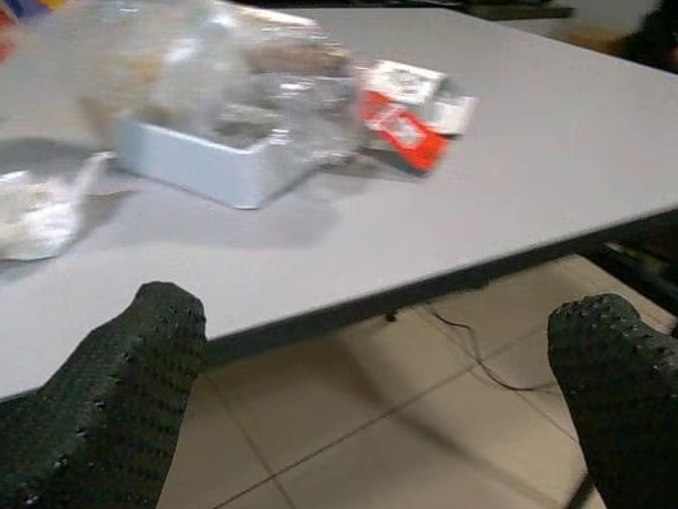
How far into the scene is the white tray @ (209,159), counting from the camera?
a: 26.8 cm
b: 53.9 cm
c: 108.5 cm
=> a
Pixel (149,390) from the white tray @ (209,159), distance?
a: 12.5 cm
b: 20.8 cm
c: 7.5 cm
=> b
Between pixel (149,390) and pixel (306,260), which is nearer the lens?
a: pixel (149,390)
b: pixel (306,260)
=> a
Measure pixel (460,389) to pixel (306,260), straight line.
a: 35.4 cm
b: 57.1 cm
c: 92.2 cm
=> c
